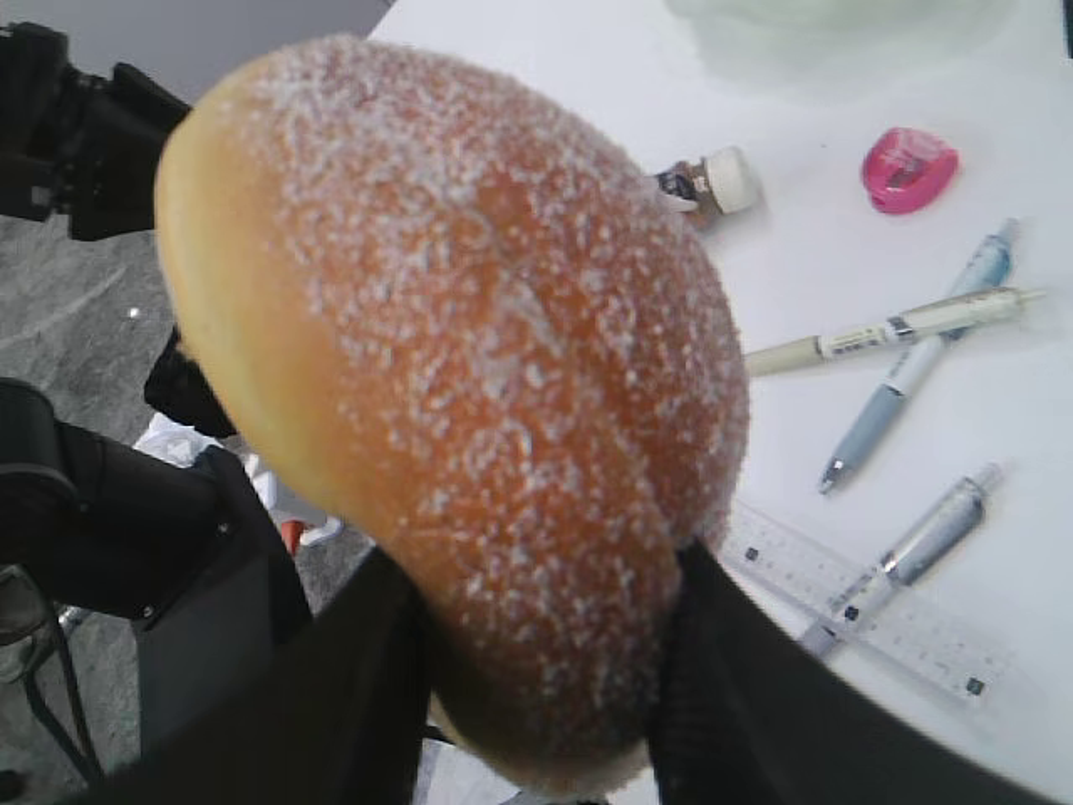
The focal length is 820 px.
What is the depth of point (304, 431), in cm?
9.0
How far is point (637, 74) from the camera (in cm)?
55.7
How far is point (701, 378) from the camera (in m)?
0.10
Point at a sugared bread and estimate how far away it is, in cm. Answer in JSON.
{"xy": [470, 351], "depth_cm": 8.4}
